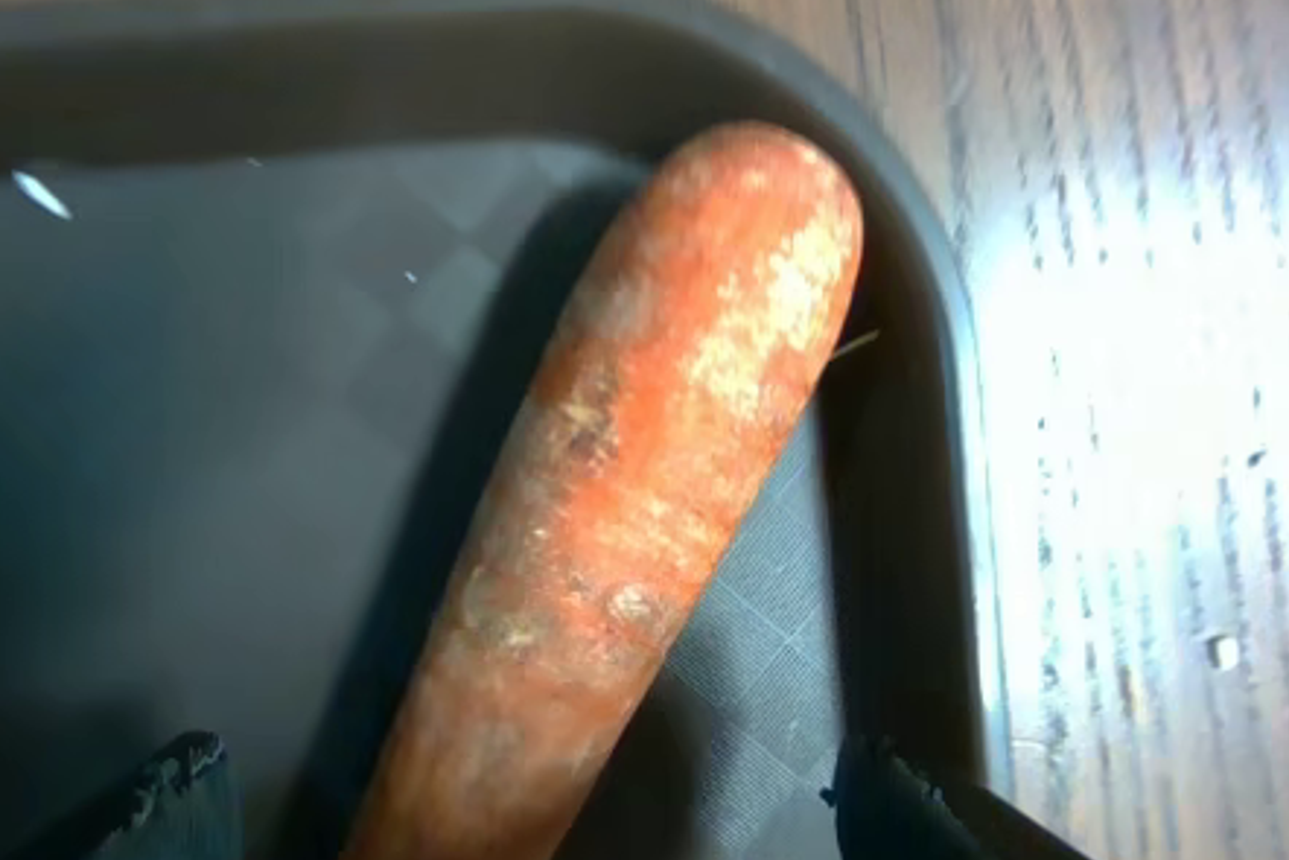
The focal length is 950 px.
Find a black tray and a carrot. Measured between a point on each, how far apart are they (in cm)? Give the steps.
Black tray: pixel (42, 467), depth: about 11.4 cm
Carrot: pixel (710, 301), depth: about 9.5 cm
Difference across the image: about 7.9 cm
Depth difference = 11.4 - 9.5 = 1.9 cm
Total distance = sqrt(difference across the image^2 + depth difference^2) = sqrt(7.9^2 + 1.9^2) = 8.1 cm
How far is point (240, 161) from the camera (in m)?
0.115
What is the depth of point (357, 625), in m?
0.115
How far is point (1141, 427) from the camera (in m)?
0.121
